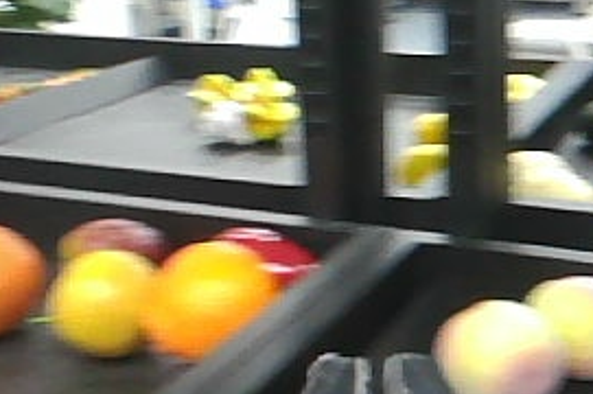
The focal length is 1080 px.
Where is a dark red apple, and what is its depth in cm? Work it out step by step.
Position in the image: (112, 233)
Edge pixels: (60, 238), (167, 241)
Size in pixels = √((167 − 60)² + (241 − 238)²) = 107 px
Physical size ≈ 9.1 cm
Distance = focal length × physical size ÷ size in pixels = 1080 × 9.1 ÷ 107 = 91.9 cm
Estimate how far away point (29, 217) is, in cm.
105.4
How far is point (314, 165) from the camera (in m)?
0.951
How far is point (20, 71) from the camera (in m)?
2.035
